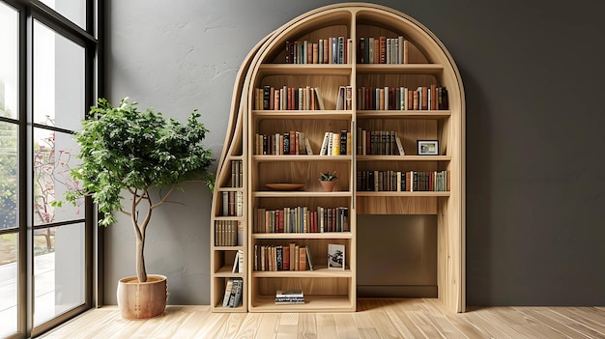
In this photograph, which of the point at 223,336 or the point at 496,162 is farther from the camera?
the point at 496,162

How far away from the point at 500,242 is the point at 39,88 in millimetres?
3751

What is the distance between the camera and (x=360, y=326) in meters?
3.56

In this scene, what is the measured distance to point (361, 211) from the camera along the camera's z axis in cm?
426

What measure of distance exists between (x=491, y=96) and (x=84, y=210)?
137 inches

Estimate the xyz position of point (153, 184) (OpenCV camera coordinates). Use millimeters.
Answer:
(-1115, 115, 3746)

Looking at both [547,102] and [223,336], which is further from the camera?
[547,102]

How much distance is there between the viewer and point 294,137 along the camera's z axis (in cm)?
404

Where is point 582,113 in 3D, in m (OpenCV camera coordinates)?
(2.36, -0.47, 4.22)

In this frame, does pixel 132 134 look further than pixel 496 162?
No

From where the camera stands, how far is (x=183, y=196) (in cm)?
423

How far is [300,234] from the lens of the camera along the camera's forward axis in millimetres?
3969

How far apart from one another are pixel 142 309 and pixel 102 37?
7.48 feet

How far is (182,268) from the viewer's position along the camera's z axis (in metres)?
4.21

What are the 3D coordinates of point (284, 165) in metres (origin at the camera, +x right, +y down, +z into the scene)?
(-0.15, -0.03, 4.31)

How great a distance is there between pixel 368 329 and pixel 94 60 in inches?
120

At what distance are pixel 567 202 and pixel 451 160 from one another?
1.10m

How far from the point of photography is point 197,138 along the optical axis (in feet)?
12.7

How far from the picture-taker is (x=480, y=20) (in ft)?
13.9

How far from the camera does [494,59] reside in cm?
423

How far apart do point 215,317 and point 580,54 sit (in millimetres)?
3694
